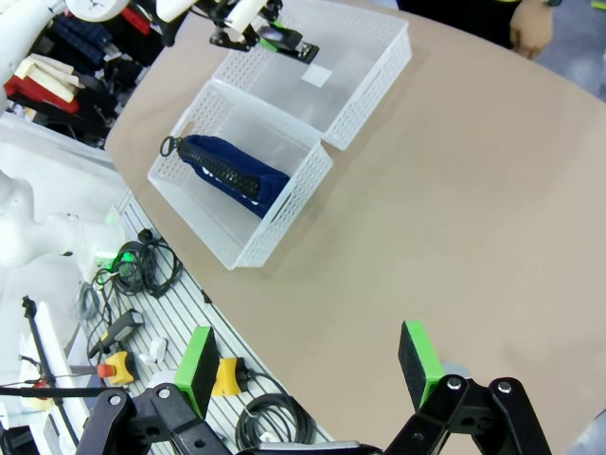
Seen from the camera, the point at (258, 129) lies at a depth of 58.0 cm.
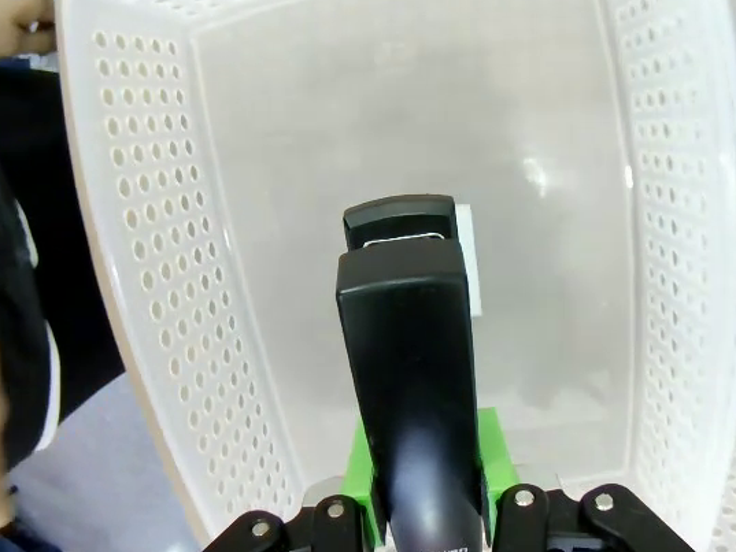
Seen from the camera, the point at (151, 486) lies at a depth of 157.2 cm.
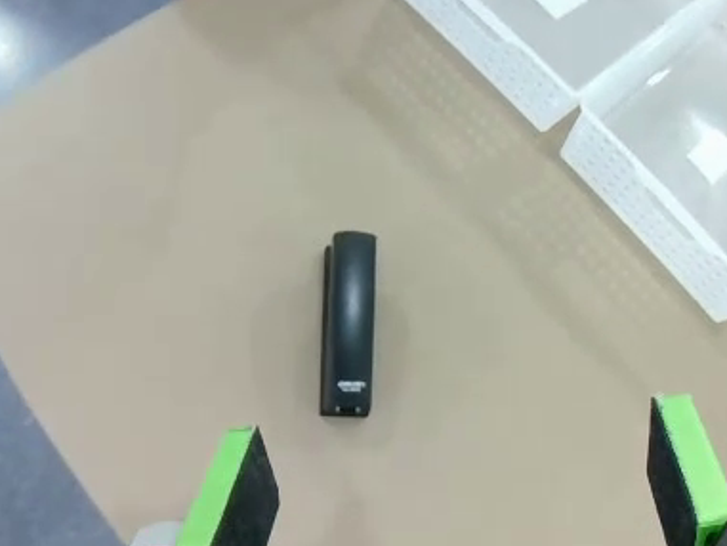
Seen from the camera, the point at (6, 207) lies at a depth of 46.9 cm.
